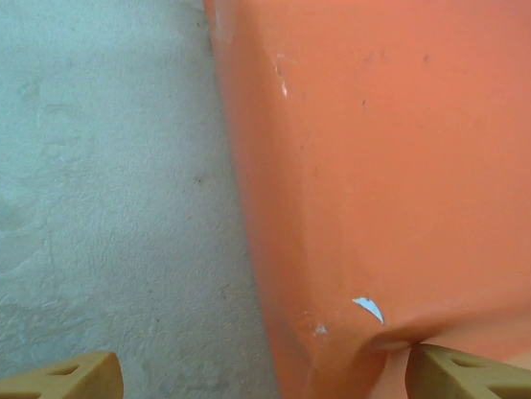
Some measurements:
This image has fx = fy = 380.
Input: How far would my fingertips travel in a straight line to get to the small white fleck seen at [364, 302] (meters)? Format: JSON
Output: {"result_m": 0.031}
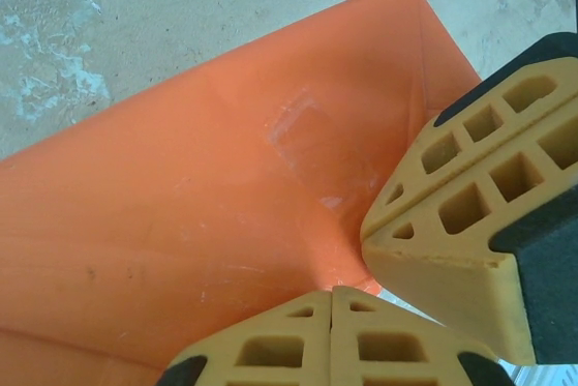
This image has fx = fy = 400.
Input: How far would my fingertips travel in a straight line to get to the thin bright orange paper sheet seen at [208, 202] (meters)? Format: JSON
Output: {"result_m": 0.038}
